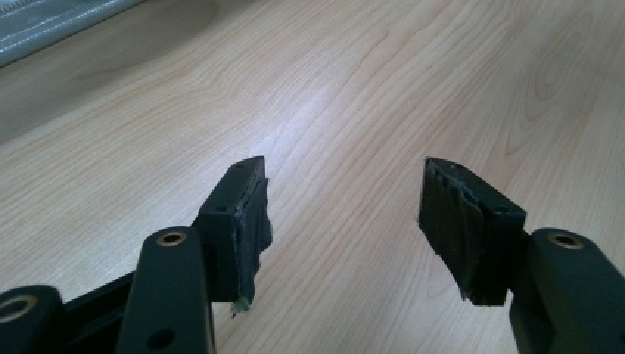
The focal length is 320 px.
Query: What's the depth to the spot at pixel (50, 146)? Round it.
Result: 16cm
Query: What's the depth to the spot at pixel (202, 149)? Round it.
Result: 18cm
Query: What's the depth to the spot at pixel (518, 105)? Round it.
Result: 26cm
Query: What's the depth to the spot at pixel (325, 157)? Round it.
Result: 19cm
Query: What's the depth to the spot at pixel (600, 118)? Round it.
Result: 28cm
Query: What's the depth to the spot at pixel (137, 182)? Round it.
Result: 16cm
